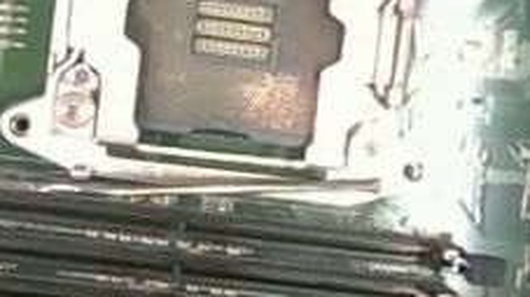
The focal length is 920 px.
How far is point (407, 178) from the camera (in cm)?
22.2
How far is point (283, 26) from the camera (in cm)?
21.8
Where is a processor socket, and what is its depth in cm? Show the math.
Position in the image: (239, 3)
Opposite edges: (54, 16), (413, 31)
Apparent size = √((413 − 54)² + (31 − 16)²) = 359 px
Real size ≈ 8.5 cm
Distance = focal length × real size / apparent size = 920 × 8.5 / 359 = 21.8 cm
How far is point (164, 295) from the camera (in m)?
0.220
